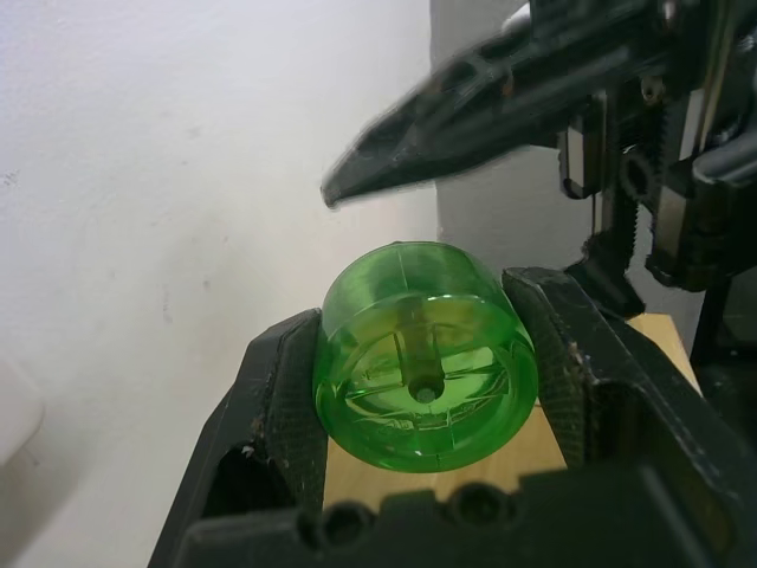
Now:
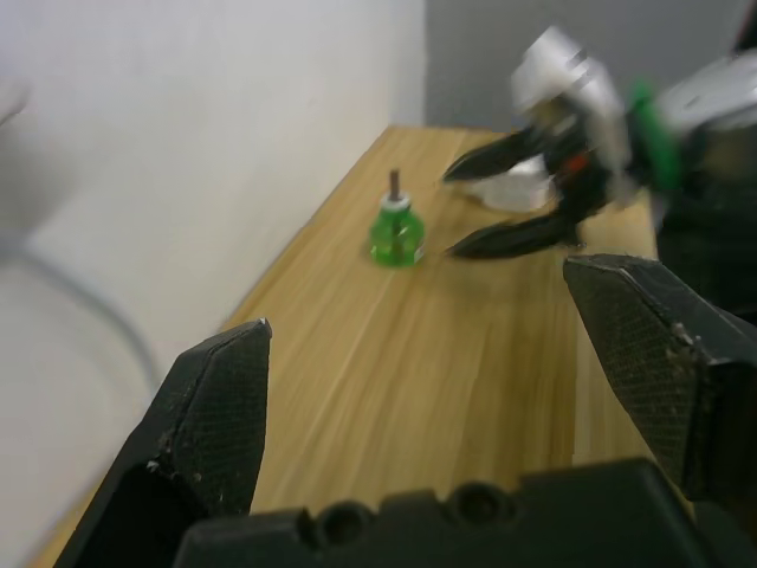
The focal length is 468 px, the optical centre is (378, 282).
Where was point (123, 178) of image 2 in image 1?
[113, 431]
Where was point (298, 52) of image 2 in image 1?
[302, 252]
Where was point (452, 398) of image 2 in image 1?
out of view
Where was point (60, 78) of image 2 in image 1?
[53, 352]
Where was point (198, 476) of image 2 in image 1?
on the gripper
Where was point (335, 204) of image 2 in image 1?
hidden
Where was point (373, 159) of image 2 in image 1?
hidden
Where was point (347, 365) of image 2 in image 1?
out of view
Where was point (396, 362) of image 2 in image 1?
out of view
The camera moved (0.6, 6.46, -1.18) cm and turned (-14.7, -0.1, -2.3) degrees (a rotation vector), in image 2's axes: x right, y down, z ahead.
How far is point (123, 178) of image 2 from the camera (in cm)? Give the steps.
In image 1: (113, 431)
Lens distortion: small
Corrected for the turn = (113, 431) rotated by (14.7, 0.1, 2.3) degrees = (122, 296)
Parallax in y = 296 - 178 = 118 px
Pixels from centre = 296 - 282 = 14 px
Depth = (focal length × move down - pixels from centre × move ahead) / parallax = (468 × 6.46 - 14 × (-1.18)) / 118 = (3023.28 - (-16.52)) / 118 = 3039.8 / 118 = 25.8 cm
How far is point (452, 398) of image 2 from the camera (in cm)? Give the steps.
In image 1: out of view, so can't triangulate
Depth ≈ 27.3 cm
